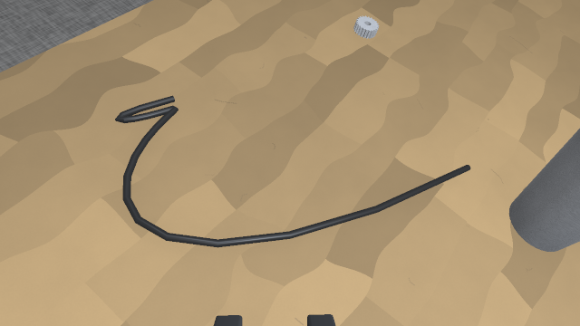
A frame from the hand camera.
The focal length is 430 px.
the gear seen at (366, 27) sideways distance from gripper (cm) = 8.8 right
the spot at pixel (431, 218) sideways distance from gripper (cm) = 11.2 right
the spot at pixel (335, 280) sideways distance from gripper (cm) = 3.8 right
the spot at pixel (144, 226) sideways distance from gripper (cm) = 7.8 left
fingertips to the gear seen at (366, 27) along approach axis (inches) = 10.6
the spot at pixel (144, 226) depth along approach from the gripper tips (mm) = 108
